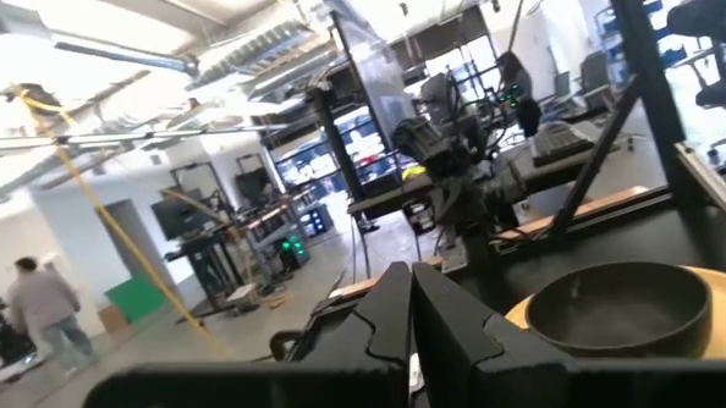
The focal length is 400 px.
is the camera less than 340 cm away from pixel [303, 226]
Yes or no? no
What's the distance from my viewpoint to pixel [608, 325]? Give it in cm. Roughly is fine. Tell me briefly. Pixel [608, 325] is at a depth of 39 cm.
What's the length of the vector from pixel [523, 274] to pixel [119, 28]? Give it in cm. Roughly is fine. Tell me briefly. Pixel [523, 274] and pixel [119, 28] are 432 cm apart.
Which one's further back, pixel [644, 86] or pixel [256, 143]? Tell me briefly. When pixel [644, 86] and pixel [256, 143] are compared by camera distance, the farther is pixel [256, 143].
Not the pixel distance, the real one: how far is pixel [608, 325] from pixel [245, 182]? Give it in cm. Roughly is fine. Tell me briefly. The distance separating pixel [608, 325] and pixel [245, 182] is roughly 546 cm.
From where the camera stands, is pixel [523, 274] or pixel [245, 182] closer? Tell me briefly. Pixel [523, 274] and pixel [245, 182] differ in depth, and the closer of them is pixel [523, 274].
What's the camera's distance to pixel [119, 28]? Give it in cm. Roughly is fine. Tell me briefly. Looking through the camera, pixel [119, 28] is about 371 cm away.
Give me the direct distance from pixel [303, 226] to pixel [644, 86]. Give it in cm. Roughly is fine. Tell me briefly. Between pixel [303, 226] and pixel [644, 86], the distance is 522 cm.
